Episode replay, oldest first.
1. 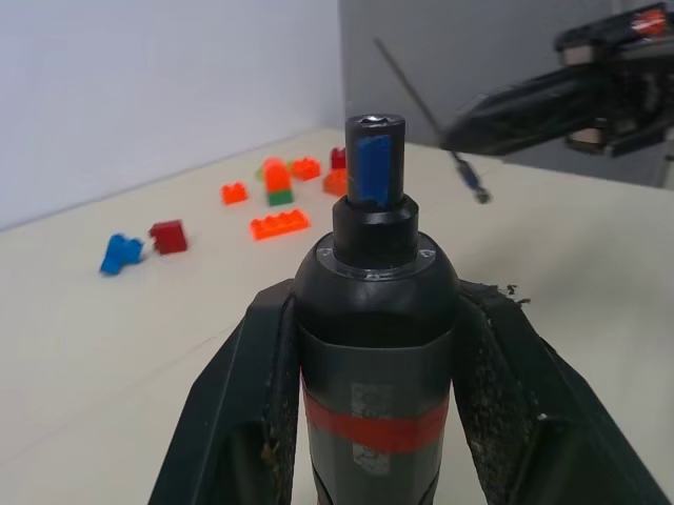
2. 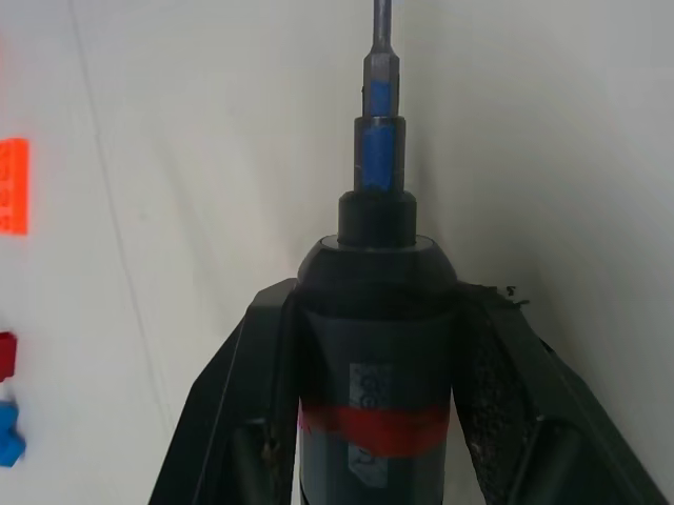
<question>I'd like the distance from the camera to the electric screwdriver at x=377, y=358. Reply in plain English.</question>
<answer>From where the picture was taken, the electric screwdriver at x=377, y=358 is about 0.073m away.</answer>
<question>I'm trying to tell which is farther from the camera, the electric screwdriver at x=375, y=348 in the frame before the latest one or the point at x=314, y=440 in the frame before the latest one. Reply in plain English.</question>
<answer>Between the electric screwdriver at x=375, y=348 in the frame before the latest one and the point at x=314, y=440 in the frame before the latest one, the greater distance from the camera belongs to the point at x=314, y=440 in the frame before the latest one.</answer>
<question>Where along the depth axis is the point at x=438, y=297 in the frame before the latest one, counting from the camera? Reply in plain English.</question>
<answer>The distance between the camera and the point at x=438, y=297 in the frame before the latest one comes out to 0.075m.</answer>
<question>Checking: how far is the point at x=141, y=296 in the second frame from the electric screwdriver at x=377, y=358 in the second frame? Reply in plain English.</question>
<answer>The distance separating the point at x=141, y=296 in the second frame and the electric screwdriver at x=377, y=358 in the second frame is roughly 0.160m.</answer>
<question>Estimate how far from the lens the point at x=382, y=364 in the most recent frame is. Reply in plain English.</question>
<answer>Relative to the camera, the point at x=382, y=364 in the most recent frame sits at a depth of 0.073m.</answer>
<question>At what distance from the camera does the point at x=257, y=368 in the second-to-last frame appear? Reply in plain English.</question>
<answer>The point at x=257, y=368 in the second-to-last frame is at a depth of 0.064m.</answer>
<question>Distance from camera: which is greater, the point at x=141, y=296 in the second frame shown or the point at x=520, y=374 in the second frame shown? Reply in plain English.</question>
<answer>Between the point at x=141, y=296 in the second frame shown and the point at x=520, y=374 in the second frame shown, the one lying at greater depth is the point at x=141, y=296 in the second frame shown.</answer>
